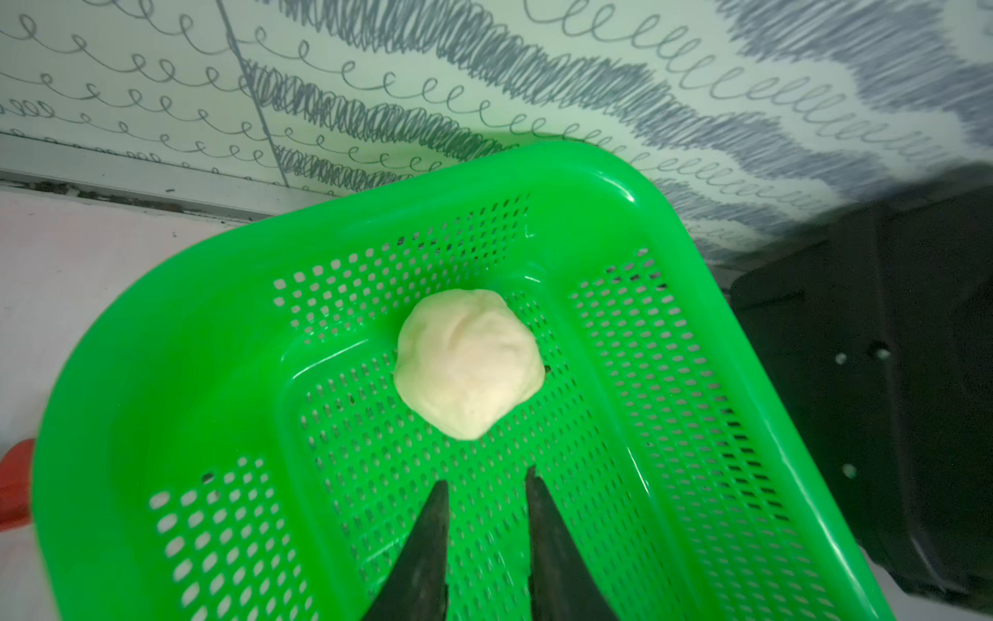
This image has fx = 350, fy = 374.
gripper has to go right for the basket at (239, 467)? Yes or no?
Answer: no
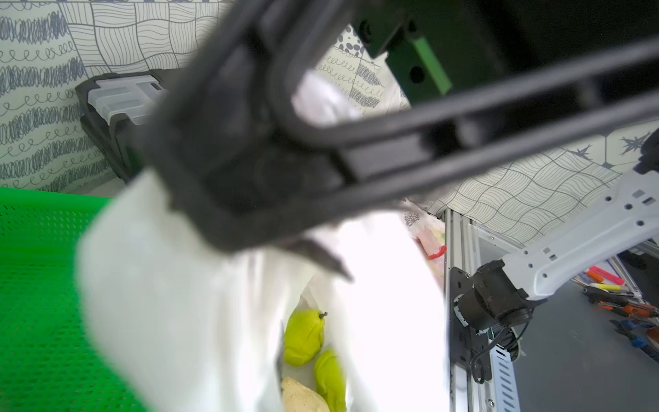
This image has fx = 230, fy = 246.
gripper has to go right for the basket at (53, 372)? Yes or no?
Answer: no
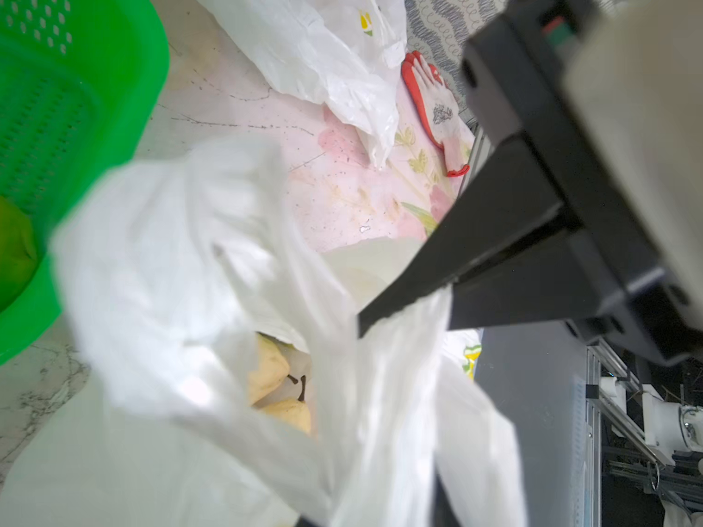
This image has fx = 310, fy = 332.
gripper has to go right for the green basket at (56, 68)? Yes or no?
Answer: no
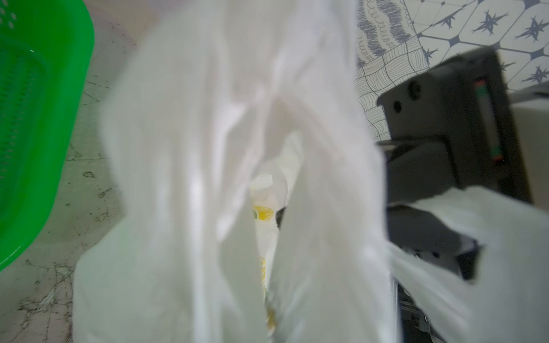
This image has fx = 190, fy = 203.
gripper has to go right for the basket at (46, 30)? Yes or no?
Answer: no
